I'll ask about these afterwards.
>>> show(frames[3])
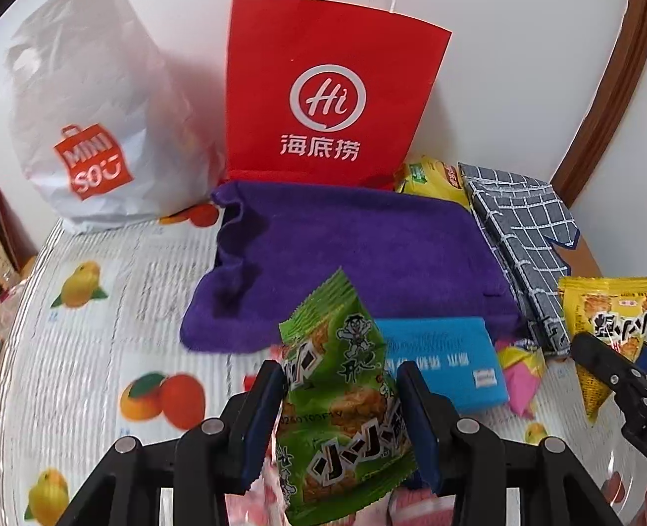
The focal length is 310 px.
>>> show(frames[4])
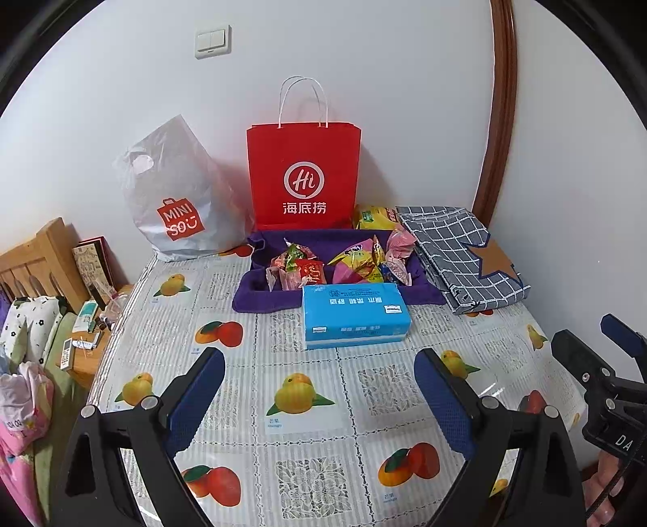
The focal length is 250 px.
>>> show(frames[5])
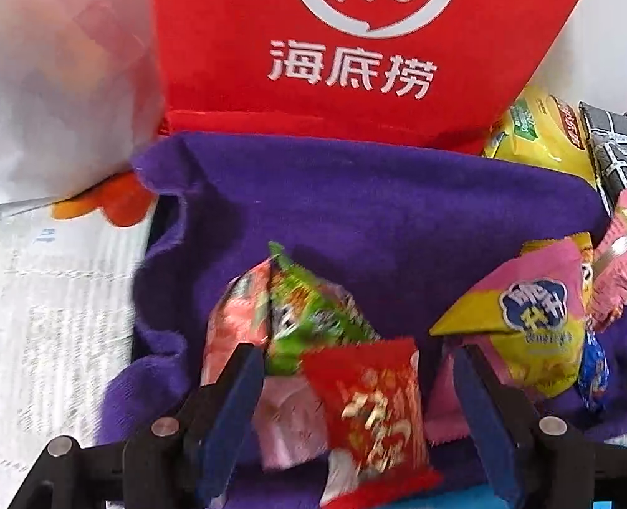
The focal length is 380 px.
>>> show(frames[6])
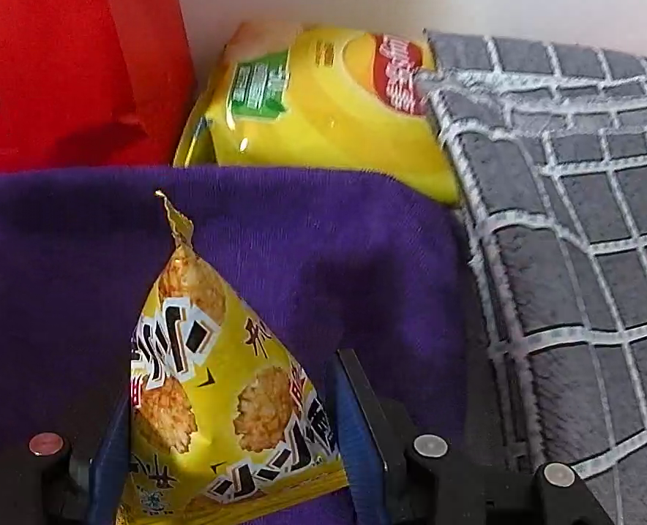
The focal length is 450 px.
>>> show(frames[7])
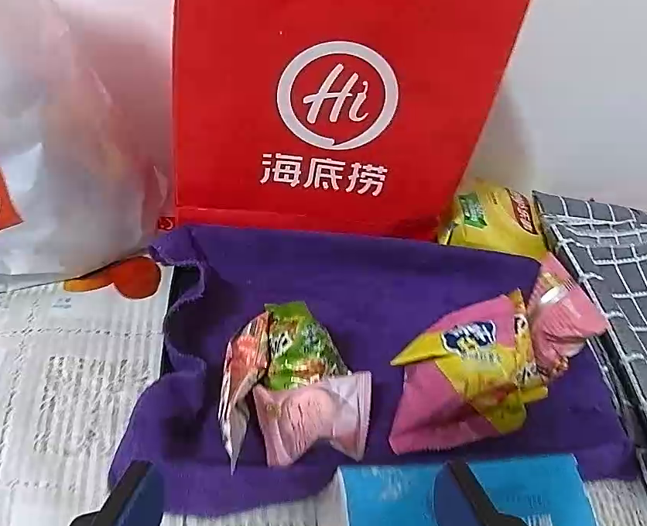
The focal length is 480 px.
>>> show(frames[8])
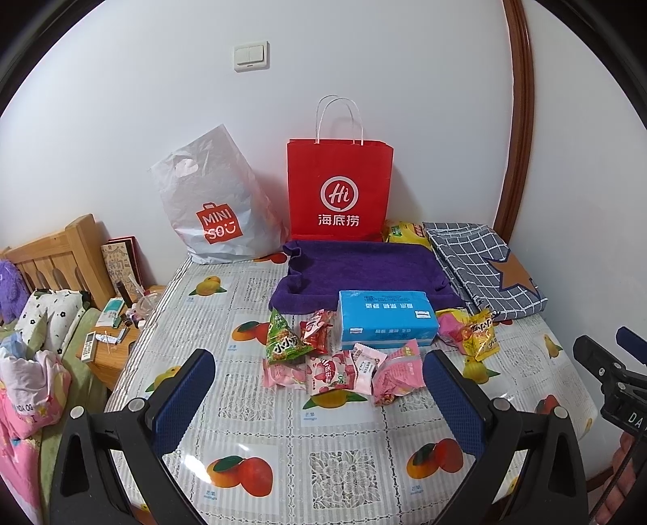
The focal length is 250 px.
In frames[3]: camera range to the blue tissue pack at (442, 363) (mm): 214
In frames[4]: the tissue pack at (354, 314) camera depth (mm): 342
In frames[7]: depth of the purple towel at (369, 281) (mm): 403
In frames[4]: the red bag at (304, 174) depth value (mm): 482
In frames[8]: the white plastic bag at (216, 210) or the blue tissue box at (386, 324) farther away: white plastic bag
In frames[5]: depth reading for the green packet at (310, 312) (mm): 156
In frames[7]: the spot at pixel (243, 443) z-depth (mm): 249
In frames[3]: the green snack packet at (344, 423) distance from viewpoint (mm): 92
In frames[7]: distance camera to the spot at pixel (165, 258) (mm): 328
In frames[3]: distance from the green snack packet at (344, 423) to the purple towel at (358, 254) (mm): 278
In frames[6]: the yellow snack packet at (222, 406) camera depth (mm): 89
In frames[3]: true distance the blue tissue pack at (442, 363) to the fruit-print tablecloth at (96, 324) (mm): 332
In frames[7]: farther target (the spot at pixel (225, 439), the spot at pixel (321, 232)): spot at pixel (321, 232)
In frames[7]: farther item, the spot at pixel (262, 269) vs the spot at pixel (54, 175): spot at pixel (262, 269)
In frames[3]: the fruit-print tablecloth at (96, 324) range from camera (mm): 246
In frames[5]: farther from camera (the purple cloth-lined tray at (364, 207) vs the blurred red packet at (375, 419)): purple cloth-lined tray
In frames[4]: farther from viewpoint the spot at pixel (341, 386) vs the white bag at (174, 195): white bag at (174, 195)
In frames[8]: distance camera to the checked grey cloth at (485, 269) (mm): 532
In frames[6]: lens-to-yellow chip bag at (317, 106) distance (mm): 203
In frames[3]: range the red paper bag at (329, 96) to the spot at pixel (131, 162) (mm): 227
